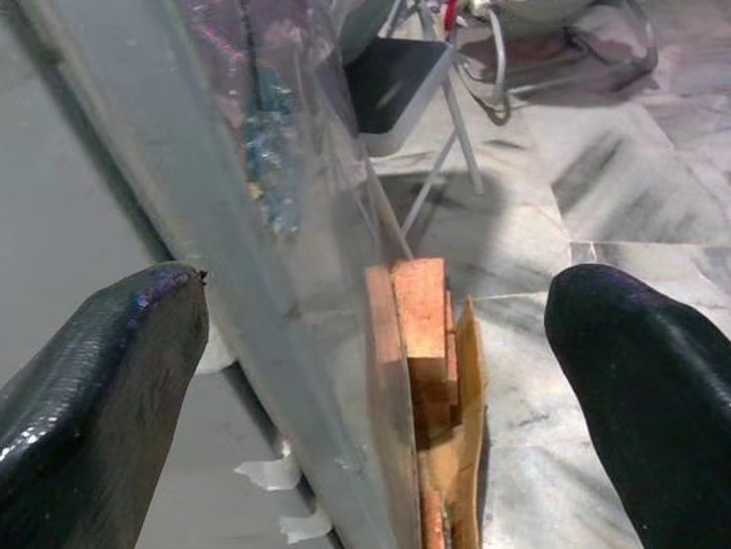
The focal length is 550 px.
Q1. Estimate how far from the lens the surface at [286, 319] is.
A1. 23.5 centimeters

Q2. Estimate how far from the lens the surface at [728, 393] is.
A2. 6.3 centimeters

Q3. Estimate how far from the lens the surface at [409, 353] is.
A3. 80.1 centimeters

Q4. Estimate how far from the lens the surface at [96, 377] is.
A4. 6.3 centimeters

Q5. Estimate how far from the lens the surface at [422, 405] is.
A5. 87.3 centimeters

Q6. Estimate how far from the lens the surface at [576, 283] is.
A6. 9.7 centimeters

